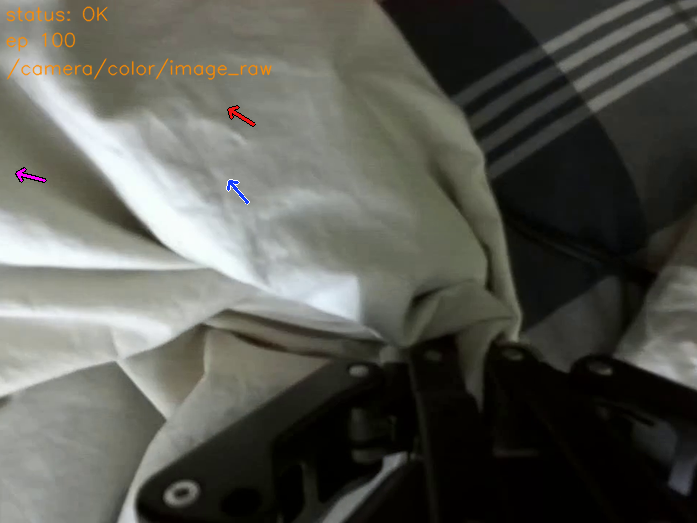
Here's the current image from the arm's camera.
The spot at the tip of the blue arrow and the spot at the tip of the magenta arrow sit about 5 centimeters from each other.
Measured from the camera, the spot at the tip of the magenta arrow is 13 centimeters away.
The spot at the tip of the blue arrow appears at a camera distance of 13 centimeters.
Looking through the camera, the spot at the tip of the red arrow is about 13 centimeters away.
